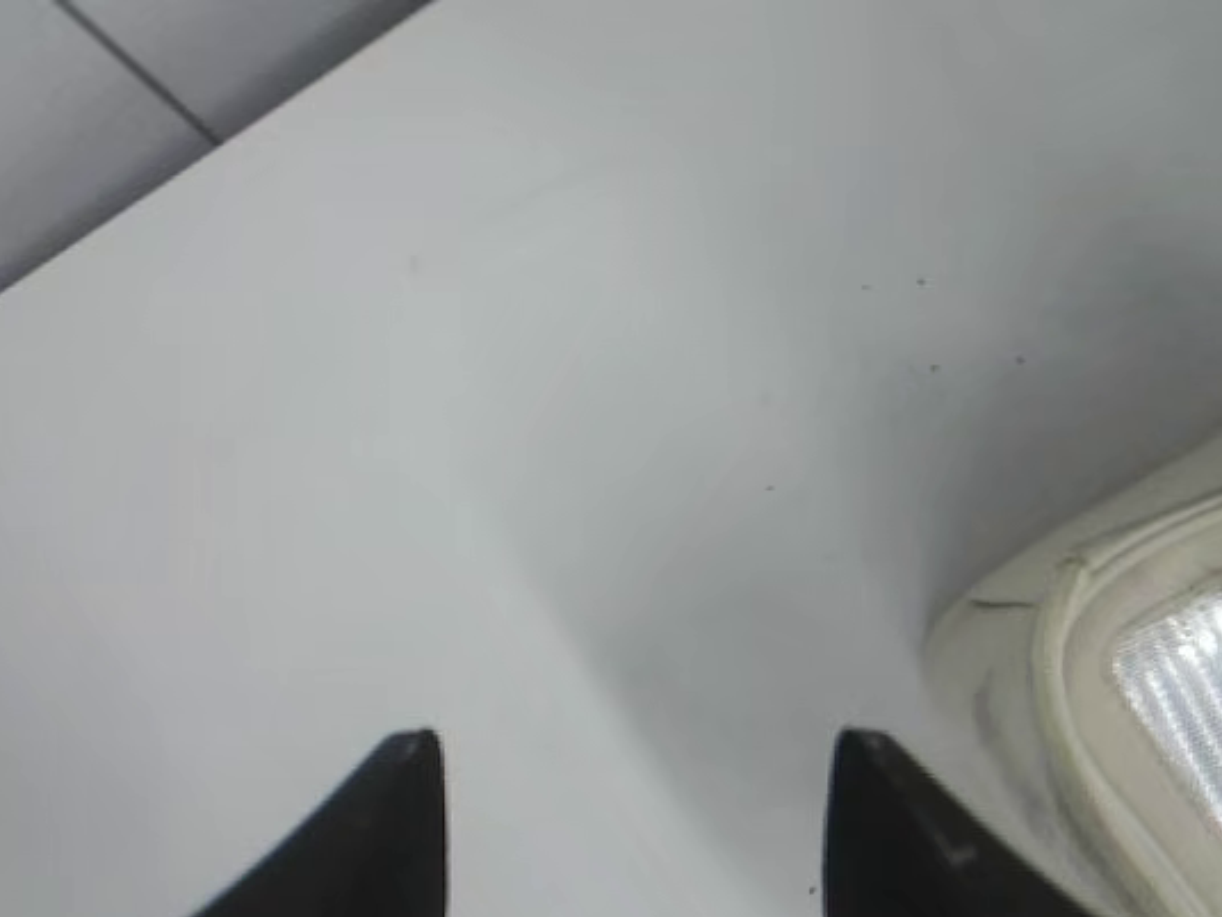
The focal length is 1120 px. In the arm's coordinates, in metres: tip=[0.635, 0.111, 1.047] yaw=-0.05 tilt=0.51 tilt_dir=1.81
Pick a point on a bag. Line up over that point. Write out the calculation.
Bag: pixel (1157, 687)
Going straight down, the gripper lands at: (739, 692)
Offset right in the picture ≈ 0.095 m
Offset up in the picture ≈ 0.009 m
Picture right, in the arm's axes = (cos(yaw), sin(yaw)) = (cos(-0.05), sin(-0.05)) = (0.999, -0.050)
Picture up, in the arm's axes = (-sin(yaw), cos(yaw)) = (0.050, 0.999)
Move = offset right × picture right + offset up × picture up = 0.095 × (0.999, -0.050) + 0.009 × (0.050, 0.999) = (0.095, 0.004) m
Goal = tip + move = (0.635, 0.111) + (0.095, 0.004) = (0.730, 0.115) m
Distance to move = √(0.095² + 0.004²) = 0.095 m
Lined up already (within 0.02 m)? 0.095 ≥ 0.02, so no
